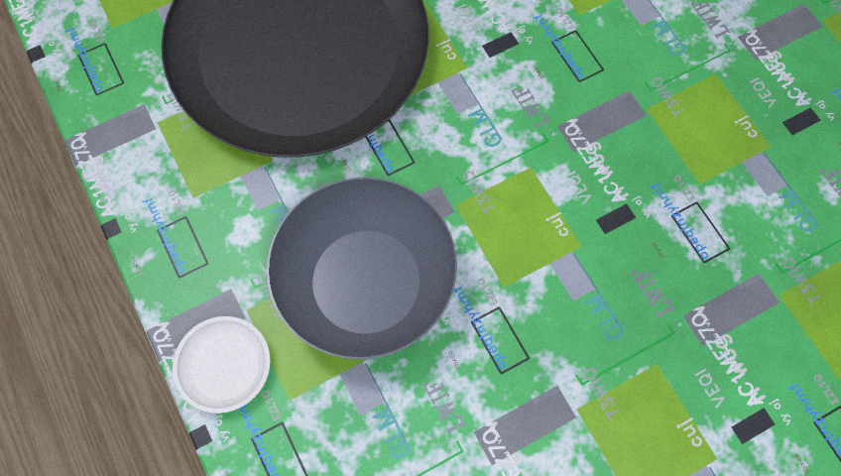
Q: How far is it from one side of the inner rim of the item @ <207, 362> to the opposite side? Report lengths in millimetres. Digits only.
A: 60
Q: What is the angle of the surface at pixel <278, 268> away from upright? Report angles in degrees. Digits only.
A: 25
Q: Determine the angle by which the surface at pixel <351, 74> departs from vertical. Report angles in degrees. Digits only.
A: 90
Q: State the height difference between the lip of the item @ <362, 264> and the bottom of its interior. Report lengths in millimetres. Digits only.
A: 39
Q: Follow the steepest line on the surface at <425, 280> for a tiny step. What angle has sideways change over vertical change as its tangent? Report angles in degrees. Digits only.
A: 44
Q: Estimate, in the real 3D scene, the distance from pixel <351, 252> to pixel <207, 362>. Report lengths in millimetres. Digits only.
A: 126
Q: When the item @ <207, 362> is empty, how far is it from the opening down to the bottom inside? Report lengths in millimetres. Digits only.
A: 9
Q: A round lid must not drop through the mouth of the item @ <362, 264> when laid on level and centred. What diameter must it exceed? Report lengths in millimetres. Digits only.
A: 125
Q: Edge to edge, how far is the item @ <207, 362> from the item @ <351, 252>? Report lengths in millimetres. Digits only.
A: 27
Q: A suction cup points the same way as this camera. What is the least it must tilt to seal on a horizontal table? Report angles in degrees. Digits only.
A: 20
